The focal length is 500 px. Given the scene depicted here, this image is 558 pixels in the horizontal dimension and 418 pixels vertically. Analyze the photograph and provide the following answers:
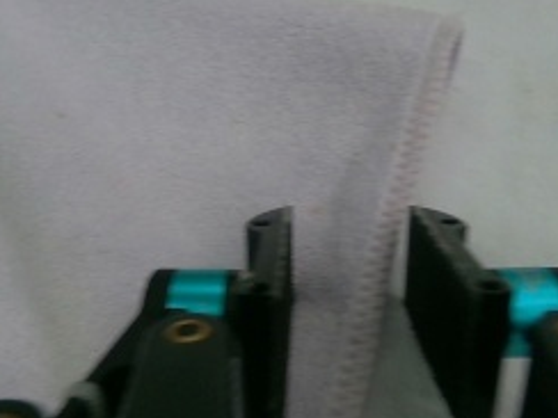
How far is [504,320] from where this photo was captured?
6.8 cm

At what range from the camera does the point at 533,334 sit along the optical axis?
0.067m

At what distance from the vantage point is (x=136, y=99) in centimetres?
14.0

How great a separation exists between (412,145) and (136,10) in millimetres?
101

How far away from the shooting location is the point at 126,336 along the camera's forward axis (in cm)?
7.4

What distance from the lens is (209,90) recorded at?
5.37 inches

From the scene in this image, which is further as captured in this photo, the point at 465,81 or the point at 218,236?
the point at 465,81

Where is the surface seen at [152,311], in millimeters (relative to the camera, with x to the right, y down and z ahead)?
(-20, 16, 78)

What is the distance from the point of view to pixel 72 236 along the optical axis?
0.364 feet

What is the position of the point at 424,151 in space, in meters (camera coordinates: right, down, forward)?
(0.034, -0.013, 0.116)

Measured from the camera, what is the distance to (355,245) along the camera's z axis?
9.9cm

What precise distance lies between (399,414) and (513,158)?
70 millimetres

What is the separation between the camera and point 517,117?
0.130m

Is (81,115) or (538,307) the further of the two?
(81,115)

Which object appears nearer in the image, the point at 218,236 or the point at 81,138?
the point at 218,236

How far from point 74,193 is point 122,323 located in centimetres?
3.8

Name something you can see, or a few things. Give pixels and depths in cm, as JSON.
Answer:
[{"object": "raised hem", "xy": [387, 222], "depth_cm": 9.8}]

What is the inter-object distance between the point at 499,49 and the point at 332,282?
0.094 meters
